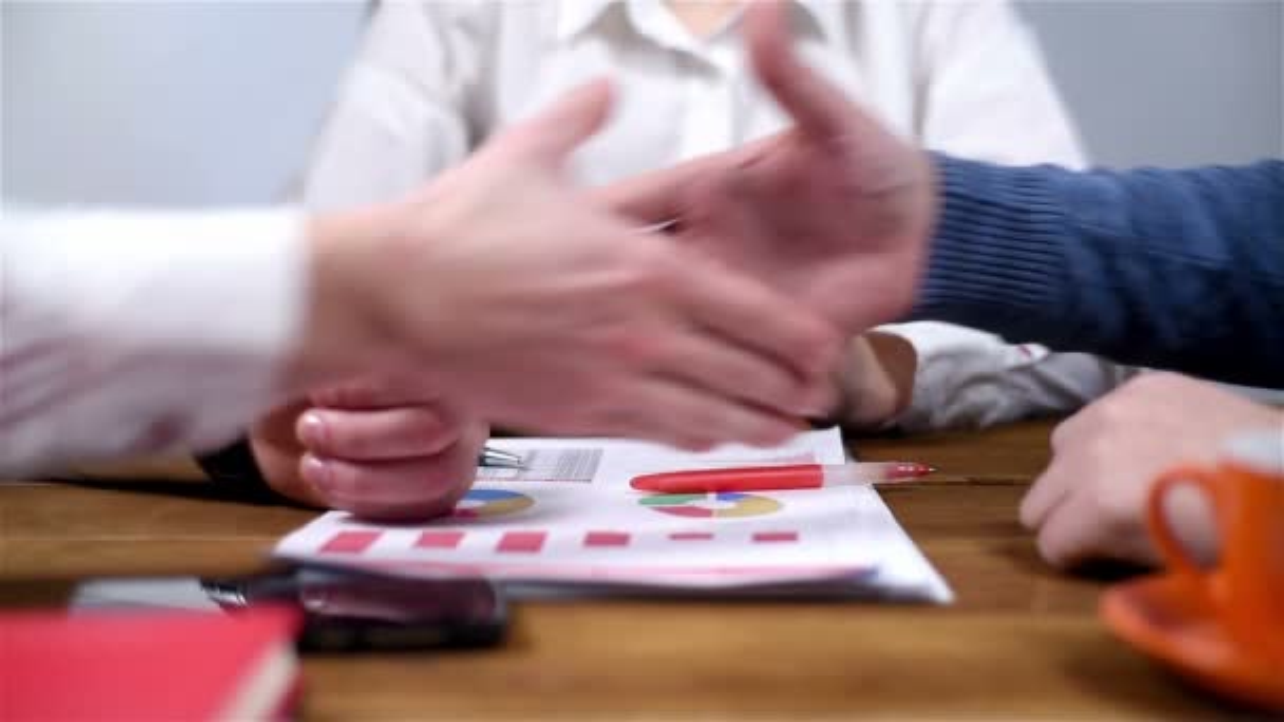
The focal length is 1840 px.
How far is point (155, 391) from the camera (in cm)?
64.4
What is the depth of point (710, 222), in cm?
85.7
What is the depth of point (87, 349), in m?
0.635
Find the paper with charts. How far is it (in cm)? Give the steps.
Pixel: (645, 530)
Opposite edges: (296, 530), (917, 549)
Span in pixels = √((917 - 296)² + (549 - 530)²) = 621 px
Physical span ≈ 26.1 cm
Depth = focal length · physical span / span in pixels = 1840 · 26.1 / 621 = 77.3 cm
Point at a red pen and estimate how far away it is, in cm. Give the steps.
Pixel: (778, 478)
Opposite edges: (630, 484), (934, 469)
Span in pixels = √((934 - 630)² + (484 - 469)²) = 304 px
Physical span ≈ 14.5 cm
Depth = focal length · physical span / span in pixels = 1840 · 14.5 / 304 = 87.8 cm
